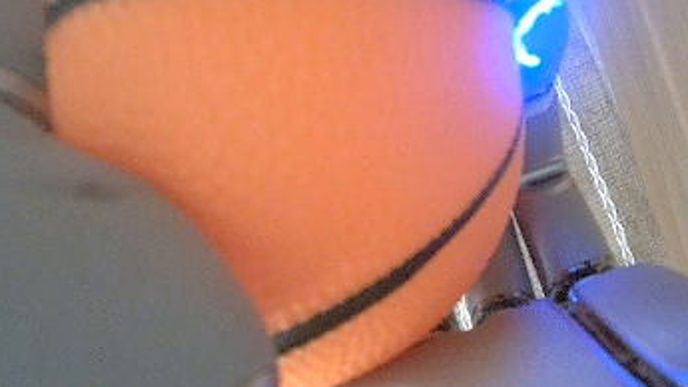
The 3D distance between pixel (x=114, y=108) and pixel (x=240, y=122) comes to 1.6 cm.
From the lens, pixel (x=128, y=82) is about 6.2 cm away.
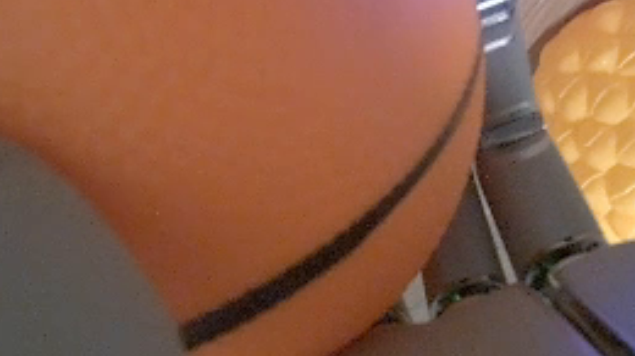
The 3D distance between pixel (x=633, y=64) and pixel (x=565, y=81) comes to 2.1 cm.
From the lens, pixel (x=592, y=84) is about 17.0 cm away.
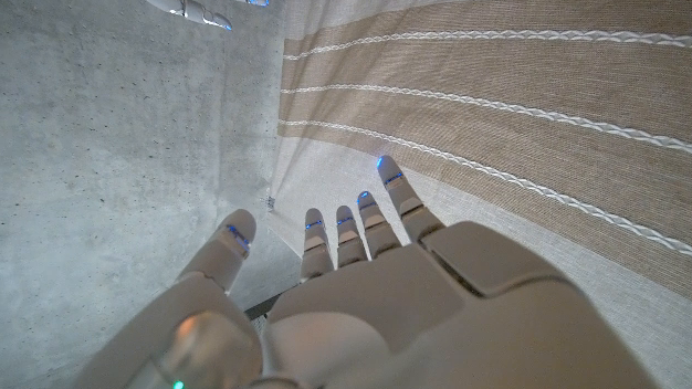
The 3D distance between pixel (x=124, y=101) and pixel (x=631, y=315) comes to 108.7 cm.
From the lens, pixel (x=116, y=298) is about 81.3 cm away.
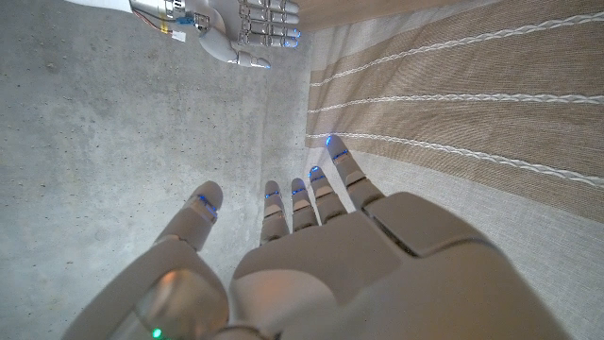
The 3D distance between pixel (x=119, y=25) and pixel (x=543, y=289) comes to 108.3 cm.
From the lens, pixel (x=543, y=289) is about 35.0 cm away.
